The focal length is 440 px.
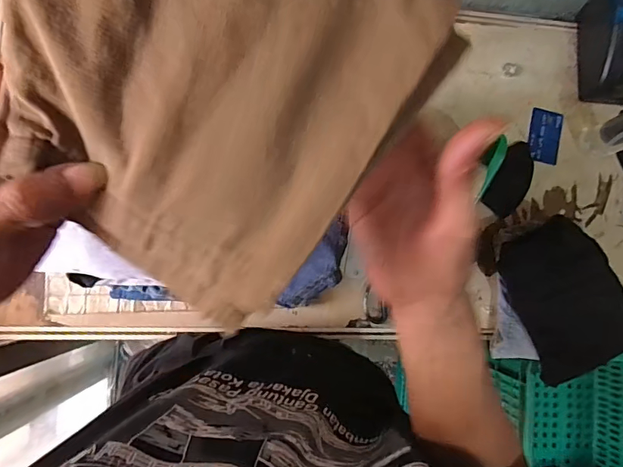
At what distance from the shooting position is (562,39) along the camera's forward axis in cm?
69.7

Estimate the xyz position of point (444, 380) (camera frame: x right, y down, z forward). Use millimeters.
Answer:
(91, 100, 291)

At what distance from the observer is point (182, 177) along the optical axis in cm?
20.3

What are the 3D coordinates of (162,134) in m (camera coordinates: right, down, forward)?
(-0.063, -0.042, 0.198)

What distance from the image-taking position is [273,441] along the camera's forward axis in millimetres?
300

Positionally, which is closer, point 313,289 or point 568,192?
point 313,289

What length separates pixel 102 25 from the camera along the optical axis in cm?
18.6

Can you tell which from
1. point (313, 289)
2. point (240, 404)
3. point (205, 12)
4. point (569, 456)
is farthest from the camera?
point (569, 456)

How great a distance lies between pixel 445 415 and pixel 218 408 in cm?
16.5

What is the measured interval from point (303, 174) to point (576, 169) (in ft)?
2.08

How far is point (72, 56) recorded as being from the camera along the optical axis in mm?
188

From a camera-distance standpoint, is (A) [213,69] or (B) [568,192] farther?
(B) [568,192]

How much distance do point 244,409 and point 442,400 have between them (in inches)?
5.76

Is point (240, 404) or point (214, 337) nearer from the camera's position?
point (240, 404)

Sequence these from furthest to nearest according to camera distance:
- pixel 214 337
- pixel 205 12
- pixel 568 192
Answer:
1. pixel 568 192
2. pixel 214 337
3. pixel 205 12

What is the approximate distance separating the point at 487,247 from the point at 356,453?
41.5cm

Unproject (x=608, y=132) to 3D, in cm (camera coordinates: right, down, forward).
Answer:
(44.1, -15.0, 62.7)

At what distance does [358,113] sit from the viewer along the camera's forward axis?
0.652 feet

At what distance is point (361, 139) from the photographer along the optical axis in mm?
198

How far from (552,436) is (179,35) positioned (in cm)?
118.3

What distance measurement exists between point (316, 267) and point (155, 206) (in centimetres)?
21.4

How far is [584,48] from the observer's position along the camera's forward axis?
0.68 meters

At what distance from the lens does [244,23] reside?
18.8 cm
